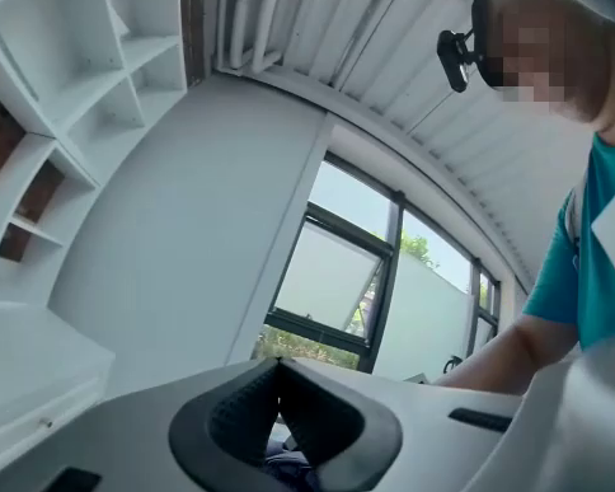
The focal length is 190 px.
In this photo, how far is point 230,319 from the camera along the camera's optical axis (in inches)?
32.70

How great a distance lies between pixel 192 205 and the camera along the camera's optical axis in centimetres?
91.6

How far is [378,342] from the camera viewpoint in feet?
4.573

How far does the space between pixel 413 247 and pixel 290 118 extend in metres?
1.699

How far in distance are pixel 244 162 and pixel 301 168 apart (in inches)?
14.69

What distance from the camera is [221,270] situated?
2.897ft

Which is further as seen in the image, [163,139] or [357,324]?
[357,324]

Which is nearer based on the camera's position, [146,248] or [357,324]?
[146,248]

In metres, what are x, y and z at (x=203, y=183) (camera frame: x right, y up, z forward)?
(-0.572, 0.367, 0.973)

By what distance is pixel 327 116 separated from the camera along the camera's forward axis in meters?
1.514

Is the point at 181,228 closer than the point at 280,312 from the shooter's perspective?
Yes

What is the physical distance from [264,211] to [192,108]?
986 mm

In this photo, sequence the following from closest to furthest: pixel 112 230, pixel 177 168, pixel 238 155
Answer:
pixel 112 230 → pixel 177 168 → pixel 238 155

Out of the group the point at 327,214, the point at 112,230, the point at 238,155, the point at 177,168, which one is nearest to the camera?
the point at 112,230

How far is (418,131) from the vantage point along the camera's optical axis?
1.634 meters

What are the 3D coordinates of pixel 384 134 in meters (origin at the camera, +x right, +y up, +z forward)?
(0.690, 0.984, 1.576)

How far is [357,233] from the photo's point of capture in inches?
63.84

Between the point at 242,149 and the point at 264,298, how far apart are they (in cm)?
93.3

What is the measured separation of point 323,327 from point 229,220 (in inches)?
38.01

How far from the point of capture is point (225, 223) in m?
0.959

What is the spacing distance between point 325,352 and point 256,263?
918 mm

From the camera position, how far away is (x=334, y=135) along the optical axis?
1.627 m

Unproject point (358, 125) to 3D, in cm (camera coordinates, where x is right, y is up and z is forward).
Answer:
(46.9, 105.7, 157.3)
